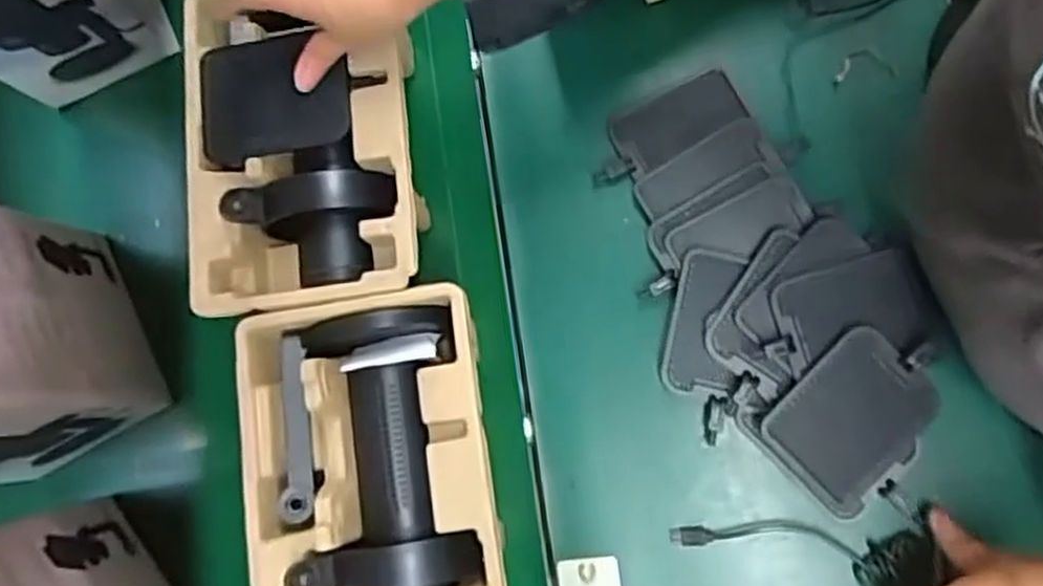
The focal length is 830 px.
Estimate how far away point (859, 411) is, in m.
0.528
